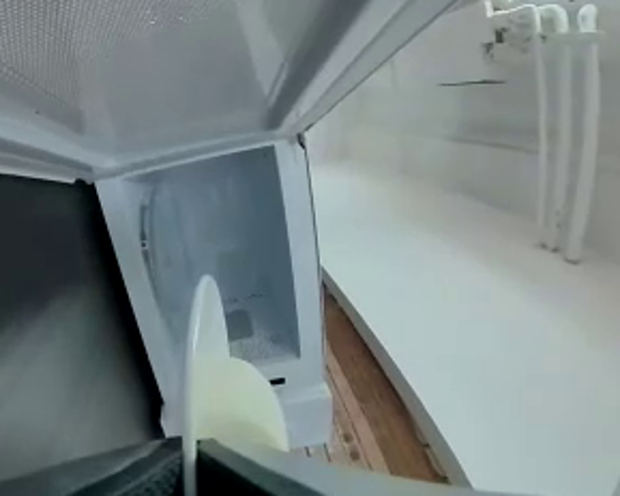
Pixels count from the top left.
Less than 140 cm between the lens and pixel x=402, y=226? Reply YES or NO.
NO
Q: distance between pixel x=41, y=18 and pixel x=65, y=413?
0.263 m
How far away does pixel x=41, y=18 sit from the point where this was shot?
0.069 m
